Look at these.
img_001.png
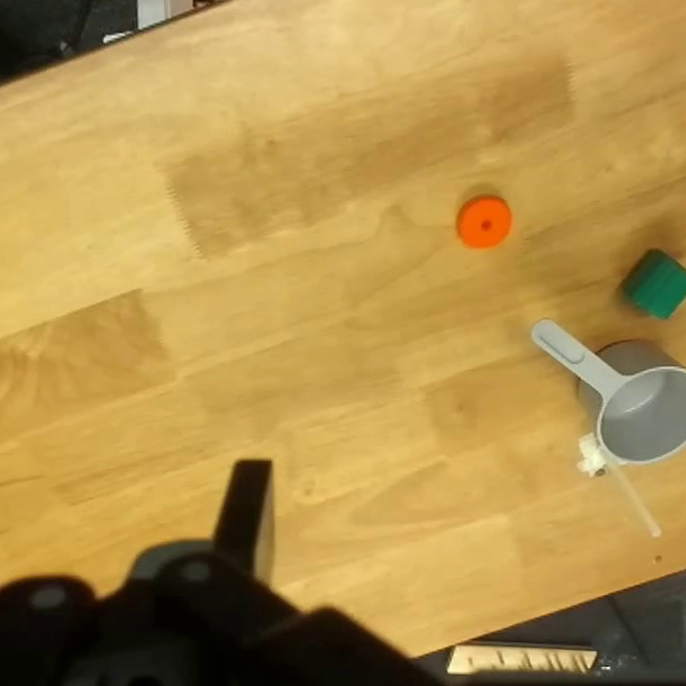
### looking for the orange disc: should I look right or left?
Right.

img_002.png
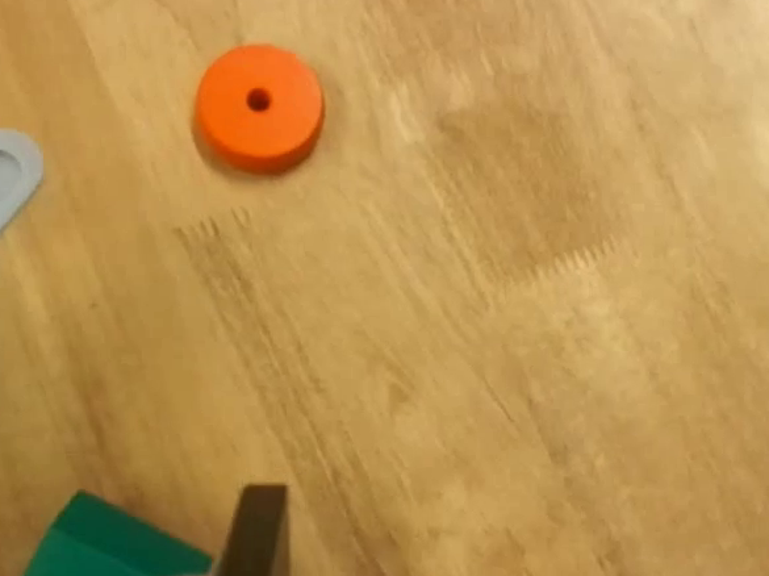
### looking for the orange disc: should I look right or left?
Left.

